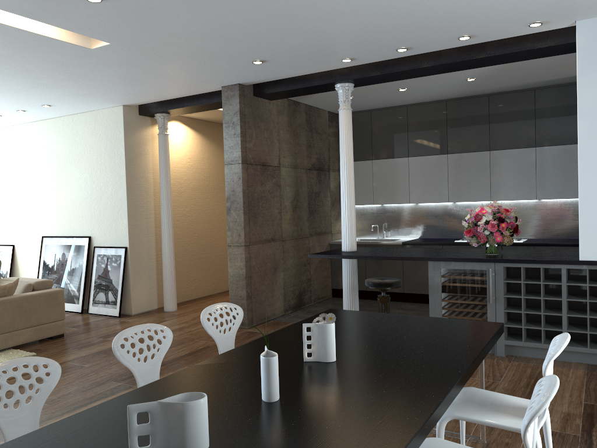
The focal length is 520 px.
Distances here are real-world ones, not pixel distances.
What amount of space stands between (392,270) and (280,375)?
5.64m

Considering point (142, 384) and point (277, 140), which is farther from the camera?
point (277, 140)

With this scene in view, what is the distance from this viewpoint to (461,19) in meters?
4.31

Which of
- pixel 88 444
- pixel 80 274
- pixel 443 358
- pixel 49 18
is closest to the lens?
pixel 88 444

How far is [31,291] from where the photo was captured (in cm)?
608

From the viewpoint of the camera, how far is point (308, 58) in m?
5.28

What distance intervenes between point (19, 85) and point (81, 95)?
77 cm

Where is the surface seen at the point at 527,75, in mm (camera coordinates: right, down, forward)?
(2815, -1821, 6345)

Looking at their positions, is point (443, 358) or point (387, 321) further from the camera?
point (387, 321)

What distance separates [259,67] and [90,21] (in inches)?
77.1

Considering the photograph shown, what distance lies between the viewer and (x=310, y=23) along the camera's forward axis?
427 cm

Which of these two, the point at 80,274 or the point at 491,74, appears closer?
the point at 491,74

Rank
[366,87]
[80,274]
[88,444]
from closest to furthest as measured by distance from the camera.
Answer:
[88,444] < [366,87] < [80,274]

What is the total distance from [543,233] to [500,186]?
929 mm

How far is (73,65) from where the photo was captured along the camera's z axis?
5.28m

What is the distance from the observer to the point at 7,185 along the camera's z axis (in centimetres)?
884

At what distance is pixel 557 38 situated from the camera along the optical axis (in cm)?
476

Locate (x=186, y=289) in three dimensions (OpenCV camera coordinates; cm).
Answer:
(-182, 105, 837)

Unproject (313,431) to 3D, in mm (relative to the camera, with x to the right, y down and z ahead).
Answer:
(50, 698, 1741)

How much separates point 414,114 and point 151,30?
4.68 m

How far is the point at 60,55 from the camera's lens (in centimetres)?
492

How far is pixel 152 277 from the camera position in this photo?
25.4 ft

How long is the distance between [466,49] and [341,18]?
165cm
